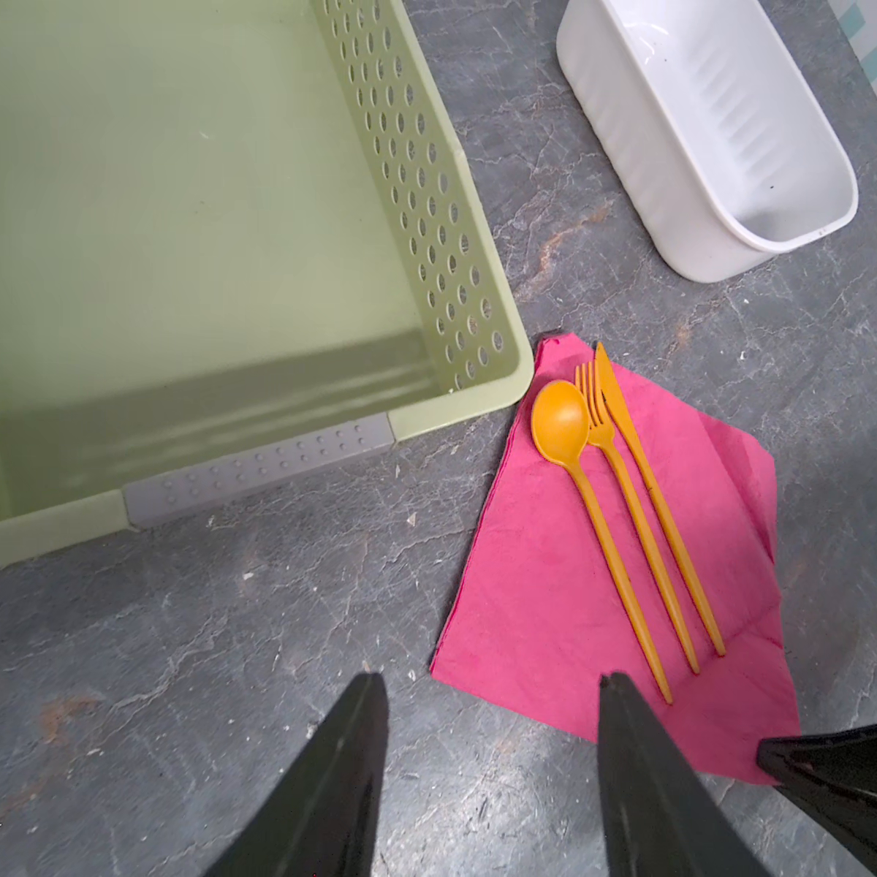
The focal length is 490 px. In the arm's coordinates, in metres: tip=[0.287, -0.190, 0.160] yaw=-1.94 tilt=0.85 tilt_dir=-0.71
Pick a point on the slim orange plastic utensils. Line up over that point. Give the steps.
Slim orange plastic utensils: at (642, 519)
Where the gripper would land: (370, 643)
Error right in the picture ≈ 0.153 m
Error up in the picture ≈ 0.059 m
Picture right, in the arm's axes = (cos(yaw), sin(yaw)) = (cos(-1.94), sin(-1.94)) = (-0.361, -0.933)
Picture up, in the arm's axes = (-sin(yaw), cos(yaw)) = (0.933, -0.361)
Move = error right × picture right + error up × picture up = 0.153 × (-0.361, -0.933) + 0.059 × (0.933, -0.361) = (0.000, -0.164) m
New position = tip + move = (0.287, -0.190) + (0.000, -0.164) = (0.287, -0.354) m
Length of the move = √(0.000² + (-0.164)²) = 0.164 m
Lined up to begin with (within 0.02 m)? 0.164 ≥ 0.02, so no
